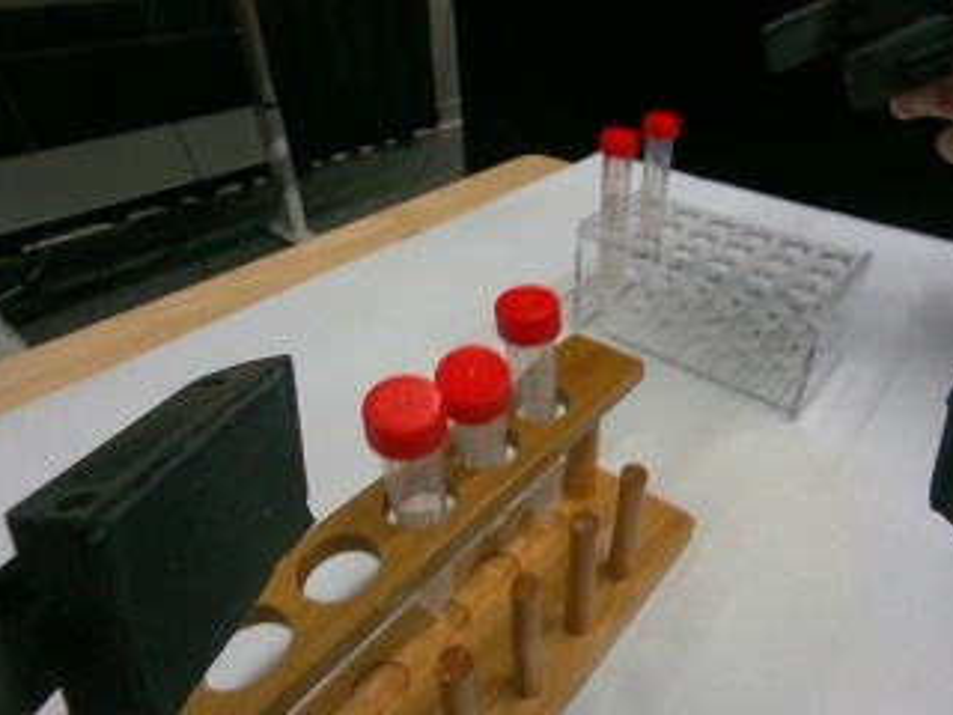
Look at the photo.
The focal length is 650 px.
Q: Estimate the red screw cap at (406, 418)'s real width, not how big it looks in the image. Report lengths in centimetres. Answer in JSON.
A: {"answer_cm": 2}
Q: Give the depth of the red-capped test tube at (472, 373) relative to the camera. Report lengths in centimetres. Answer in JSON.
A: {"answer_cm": 18}
